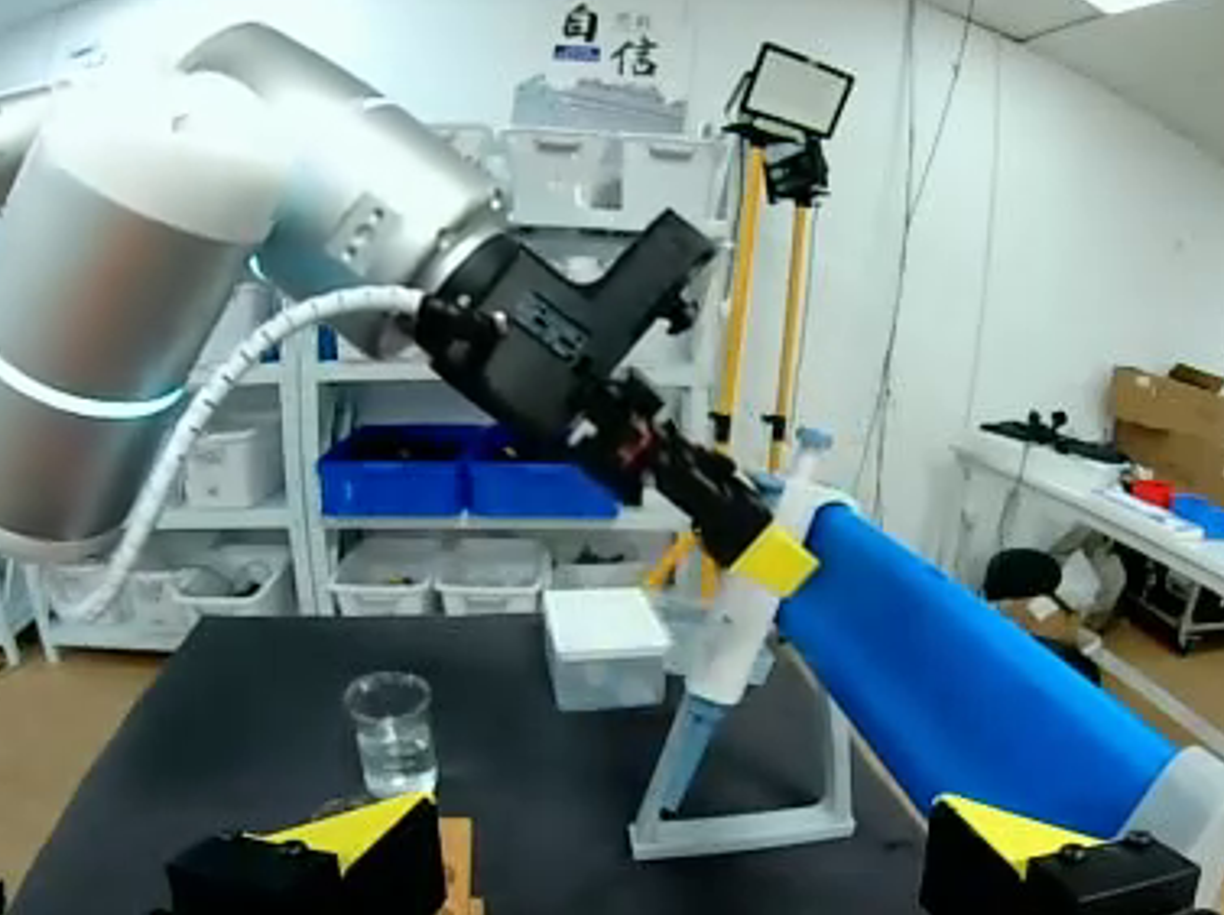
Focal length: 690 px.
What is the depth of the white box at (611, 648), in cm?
61.5
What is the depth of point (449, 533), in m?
2.219
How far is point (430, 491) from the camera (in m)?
1.752
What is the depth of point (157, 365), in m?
0.166
